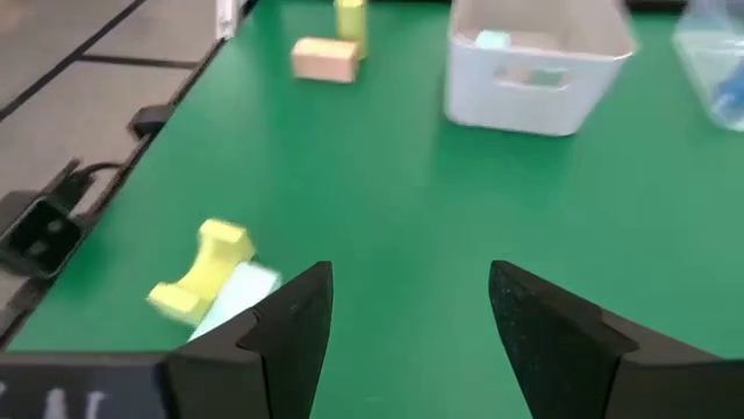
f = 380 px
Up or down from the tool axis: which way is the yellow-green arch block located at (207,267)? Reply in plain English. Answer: It's down.
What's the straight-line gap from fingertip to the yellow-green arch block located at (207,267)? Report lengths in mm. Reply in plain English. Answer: Something like 175 millimeters.
